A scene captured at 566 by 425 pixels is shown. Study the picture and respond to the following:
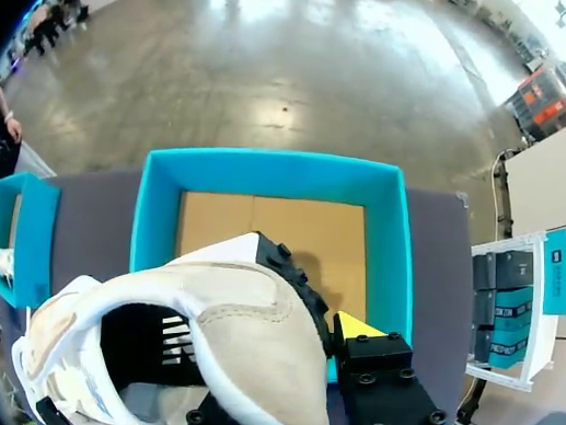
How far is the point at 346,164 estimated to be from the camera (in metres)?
0.31

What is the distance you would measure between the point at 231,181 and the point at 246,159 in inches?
2.92

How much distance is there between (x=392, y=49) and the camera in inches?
73.60

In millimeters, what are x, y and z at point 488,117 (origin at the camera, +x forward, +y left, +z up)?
(1806, -2446, 1264)

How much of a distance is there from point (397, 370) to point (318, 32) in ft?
8.51

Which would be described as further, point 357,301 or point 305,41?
point 305,41

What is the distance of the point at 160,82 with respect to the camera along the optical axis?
1.46 meters

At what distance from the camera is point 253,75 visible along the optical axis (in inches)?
60.18

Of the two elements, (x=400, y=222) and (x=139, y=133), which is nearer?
(x=400, y=222)

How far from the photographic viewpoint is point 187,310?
0.219ft

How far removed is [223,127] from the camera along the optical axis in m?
1.37

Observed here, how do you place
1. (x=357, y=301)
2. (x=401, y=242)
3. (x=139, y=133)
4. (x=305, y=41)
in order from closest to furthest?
(x=401, y=242), (x=357, y=301), (x=139, y=133), (x=305, y=41)

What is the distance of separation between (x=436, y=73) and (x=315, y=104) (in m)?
1.75

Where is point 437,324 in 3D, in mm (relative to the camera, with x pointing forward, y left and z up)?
(382, -336, -249)

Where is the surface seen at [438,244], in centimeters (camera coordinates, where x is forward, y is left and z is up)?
(43.2, -34.9, -7.0)

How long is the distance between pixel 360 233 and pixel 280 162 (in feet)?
0.70

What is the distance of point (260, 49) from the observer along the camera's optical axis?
1635mm

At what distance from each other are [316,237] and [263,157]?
0.18 metres

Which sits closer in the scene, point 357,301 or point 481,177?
point 357,301

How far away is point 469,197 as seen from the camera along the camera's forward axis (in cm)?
141.3

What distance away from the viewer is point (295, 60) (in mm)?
1621

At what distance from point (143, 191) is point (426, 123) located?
6.680 feet

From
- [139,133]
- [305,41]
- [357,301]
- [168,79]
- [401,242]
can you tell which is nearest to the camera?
[401,242]
